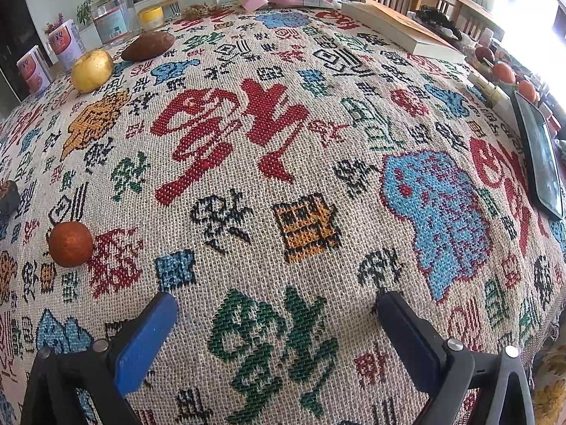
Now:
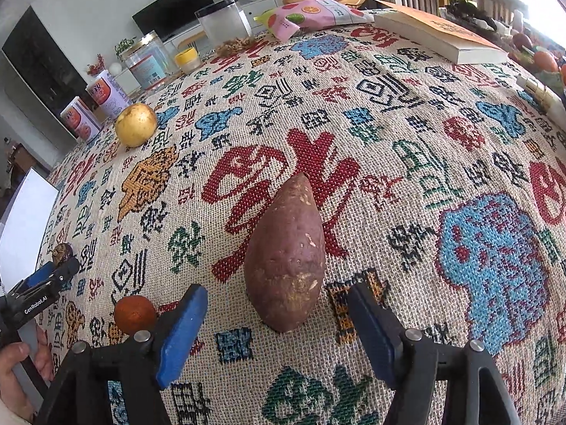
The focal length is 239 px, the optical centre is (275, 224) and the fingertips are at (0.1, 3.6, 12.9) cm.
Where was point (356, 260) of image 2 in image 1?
[302, 185]
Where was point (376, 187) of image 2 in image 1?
[323, 129]
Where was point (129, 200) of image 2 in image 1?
[74, 139]
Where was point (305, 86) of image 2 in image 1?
[263, 48]
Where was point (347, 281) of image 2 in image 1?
[294, 203]
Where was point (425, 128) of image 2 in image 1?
[372, 93]
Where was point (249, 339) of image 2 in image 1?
[192, 262]
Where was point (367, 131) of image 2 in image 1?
[318, 87]
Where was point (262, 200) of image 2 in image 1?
[211, 132]
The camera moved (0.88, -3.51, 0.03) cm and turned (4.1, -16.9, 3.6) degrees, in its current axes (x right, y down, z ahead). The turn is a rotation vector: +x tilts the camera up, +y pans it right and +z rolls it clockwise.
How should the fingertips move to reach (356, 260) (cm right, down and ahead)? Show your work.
In image 1: (302, 185)
Lens distortion: small
With the camera's turn undone = (302, 185) rotated by (-4.1, 16.9, -3.6) degrees = (375, 196)
Disparity in y = 196 - 260 = -64 px
Pixels from centre = 196 - 224 = -28 px
Depth = (focal length * move down - pixels from centre * move ahead) / disparity = (239 * (-3.51) - (-28) * 0.03) / (-64) = (-838.89 - (-0.84)) / (-64) = -838.05 / (-64) = 13.1 cm
Right of the camera ≈ 4.6 cm
Down from the camera ≈ 2.0 cm
From the fingertips = (right, down, depth) - fingertips = (4.6, 2.0, 13.1) - (0.1, 3.6, 12.9) = (4.5, -1.6, 0.2) cm
Would closing now pinch that exact spot? maybe
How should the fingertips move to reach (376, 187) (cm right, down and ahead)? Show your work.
In image 1: (323, 129)
Lens distortion: too large to triangulate
Depth by eye ≈ 14.4 cm
Right of the camera ≈ 6.5 cm
Down from the camera ≈ -2.4 cm
From the fingertips = (right, down, depth) - fingertips = (6.5, -2.4, 14.4) - (0.1, 3.6, 12.9) = (6.4, -6.0, 1.5) cm
Would closing now pinch that exact spot? no
